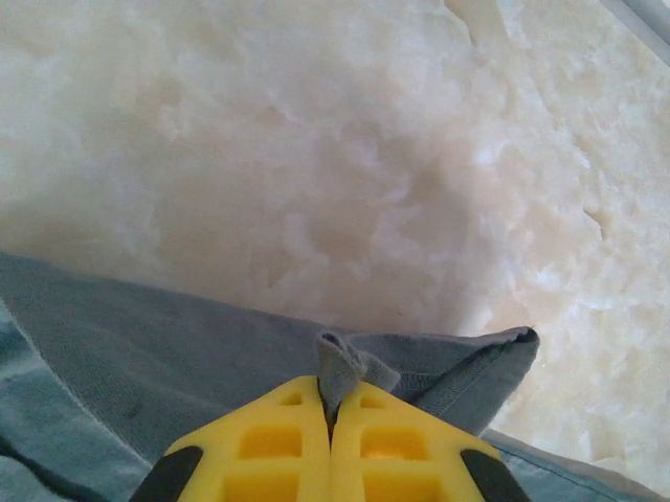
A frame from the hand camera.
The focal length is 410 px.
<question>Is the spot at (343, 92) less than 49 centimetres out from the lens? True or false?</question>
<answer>true</answer>
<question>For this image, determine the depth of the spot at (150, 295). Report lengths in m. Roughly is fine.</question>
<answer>0.20</answer>
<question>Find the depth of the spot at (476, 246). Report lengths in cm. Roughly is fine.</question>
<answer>25</answer>
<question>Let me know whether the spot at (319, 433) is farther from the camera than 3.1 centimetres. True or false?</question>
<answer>true</answer>
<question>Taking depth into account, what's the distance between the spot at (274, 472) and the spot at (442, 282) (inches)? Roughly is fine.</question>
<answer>8</answer>
